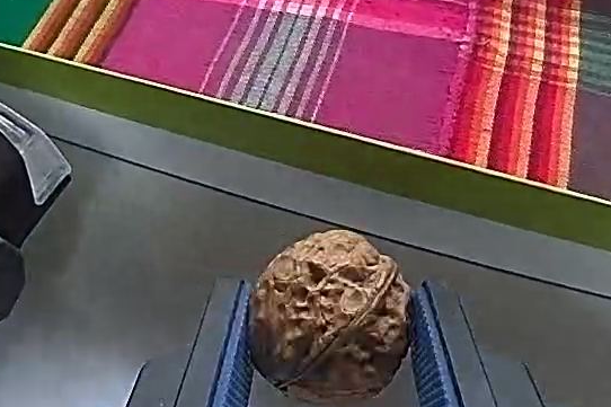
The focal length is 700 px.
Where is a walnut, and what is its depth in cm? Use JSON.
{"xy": [327, 324], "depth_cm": 10.5}
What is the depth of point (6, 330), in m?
0.14
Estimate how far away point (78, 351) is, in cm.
14.1
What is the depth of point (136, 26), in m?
0.20
